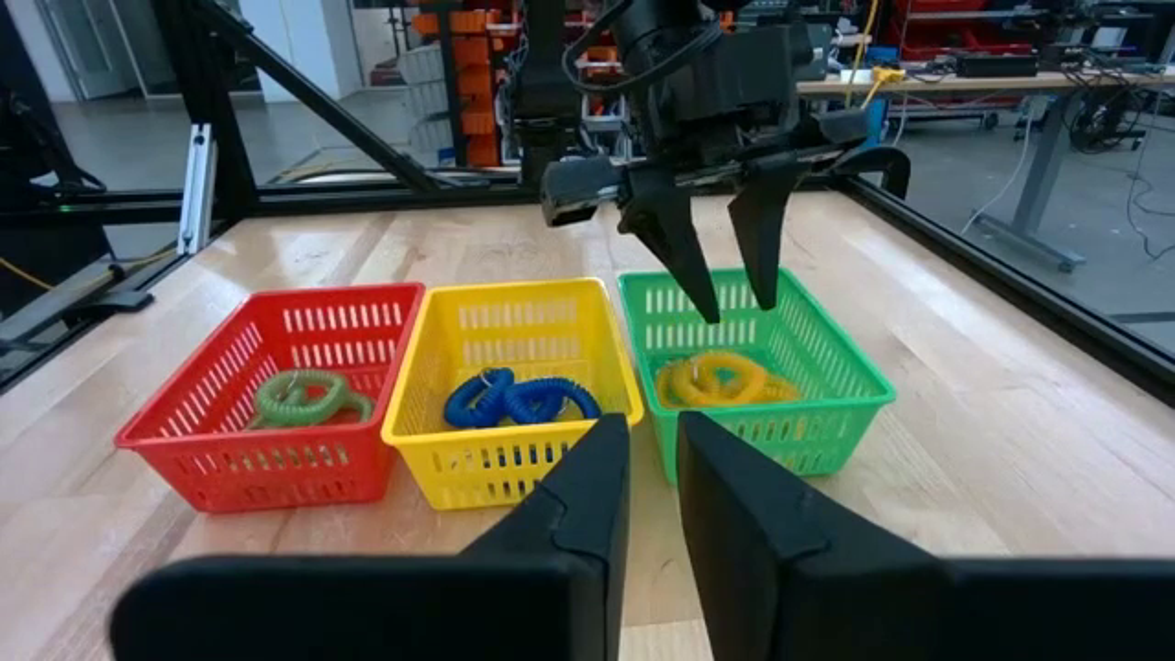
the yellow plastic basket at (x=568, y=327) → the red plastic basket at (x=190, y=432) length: 210 millimeters.
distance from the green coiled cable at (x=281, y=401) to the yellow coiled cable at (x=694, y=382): 231 millimeters.
